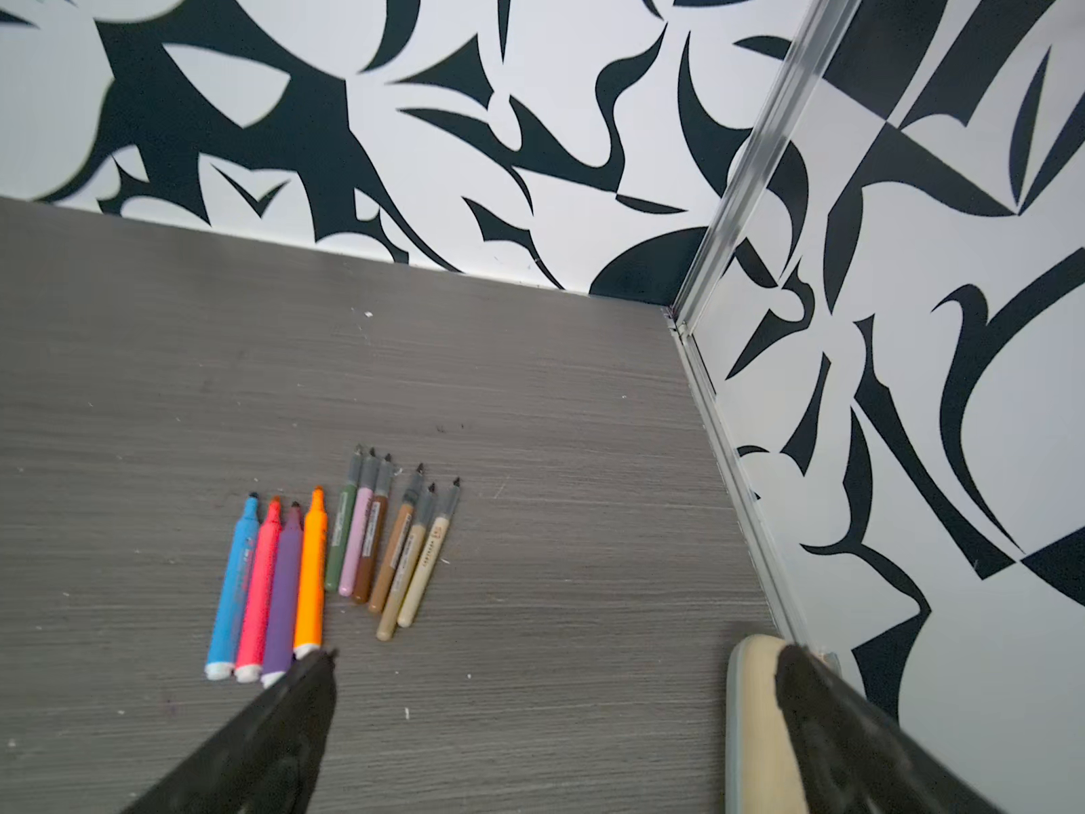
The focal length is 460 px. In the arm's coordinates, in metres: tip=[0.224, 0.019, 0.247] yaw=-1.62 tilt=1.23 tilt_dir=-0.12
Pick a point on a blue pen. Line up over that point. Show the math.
Blue pen: pixel (221, 659)
Going straight down, the gripper lands at: (481, 800)
Offset right in the image ≈ -0.164 m
Offset up in the image ≈ 0.062 m
Image right, in the arm's axes = (cos(yaw), sin(yaw)) = (cos(-1.62), sin(-1.62)) = (-0.049, -0.999)
Image up, in the arm's axes = (-sin(yaw), cos(yaw)) = (0.999, -0.049)
Move = offset right × image right + offset up × image up = -0.164 × (-0.049, -0.999) + 0.062 × (0.999, -0.049) = (0.070, 0.161) m
New position = tip + move = (0.224, 0.019) + (0.070, 0.161) = (0.294, 0.180) m
Distance to move = √(0.070² + 0.161²) = 0.176 m
Lined up before moving (within 0.02 m)? 0.176 ≥ 0.02, so no
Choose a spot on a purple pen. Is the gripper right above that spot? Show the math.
Purple pen: pixel (280, 634)
Going straight down, the gripper lands at: (481, 800)
Offset right in the image ≈ -0.136 m
Offset up in the image ≈ 0.076 m
Image right, in the arm's axes = (cos(yaw), sin(yaw)) = (cos(-1.62), sin(-1.62)) = (-0.049, -0.999)
Image up, in the arm's axes = (-sin(yaw), cos(yaw)) = (0.999, -0.049)
Move = offset right × image right + offset up × image up = -0.136 × (-0.049, -0.999) + 0.076 × (0.999, -0.049) = (0.083, 0.132) m
New position = tip + move = (0.224, 0.019) + (0.083, 0.132) = (0.307, 0.151) m
Distance to move = √(0.083² + 0.132²) = 0.156 m
Lined up (within 0.02 m)? 0.156 ≥ 0.02, so no
